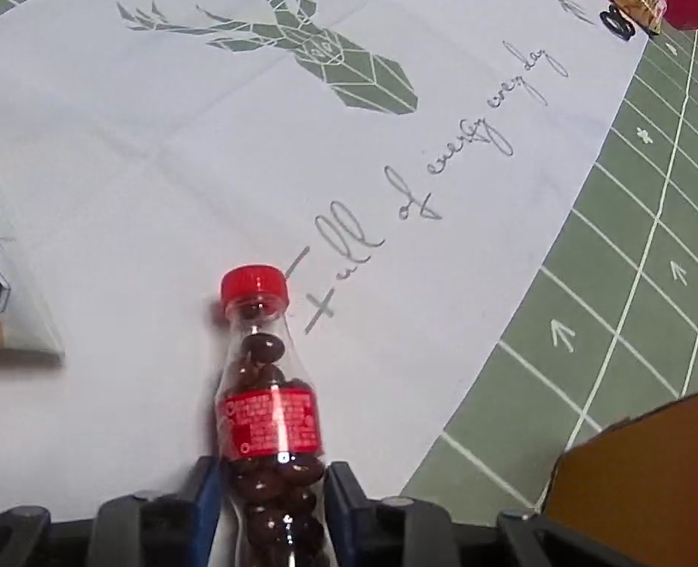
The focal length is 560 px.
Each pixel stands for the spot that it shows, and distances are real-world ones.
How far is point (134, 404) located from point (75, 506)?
38mm

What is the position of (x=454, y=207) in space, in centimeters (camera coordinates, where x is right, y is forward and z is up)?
(4.6, 24.1, 3.3)

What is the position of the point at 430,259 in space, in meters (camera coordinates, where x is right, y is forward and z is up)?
(0.033, 0.224, 0.010)

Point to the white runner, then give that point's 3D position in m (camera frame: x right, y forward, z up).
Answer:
[150, 154], at (-0.079, 0.213, 0.054)

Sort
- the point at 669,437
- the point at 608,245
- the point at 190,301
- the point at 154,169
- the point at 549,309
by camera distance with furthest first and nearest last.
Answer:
the point at 608,245, the point at 549,309, the point at 154,169, the point at 190,301, the point at 669,437

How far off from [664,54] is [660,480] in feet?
1.373

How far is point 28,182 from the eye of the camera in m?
0.193

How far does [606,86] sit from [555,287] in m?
0.189

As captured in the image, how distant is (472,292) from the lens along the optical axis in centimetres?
22.3

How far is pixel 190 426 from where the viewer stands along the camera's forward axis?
6.65 inches

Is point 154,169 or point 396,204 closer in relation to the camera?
point 154,169

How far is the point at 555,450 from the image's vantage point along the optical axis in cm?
20.1

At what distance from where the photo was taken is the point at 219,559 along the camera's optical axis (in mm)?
149

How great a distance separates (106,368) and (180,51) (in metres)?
0.161

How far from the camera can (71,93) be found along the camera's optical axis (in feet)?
0.717

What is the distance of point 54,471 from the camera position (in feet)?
0.491

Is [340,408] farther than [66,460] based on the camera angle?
Yes

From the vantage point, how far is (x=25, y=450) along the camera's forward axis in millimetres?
149
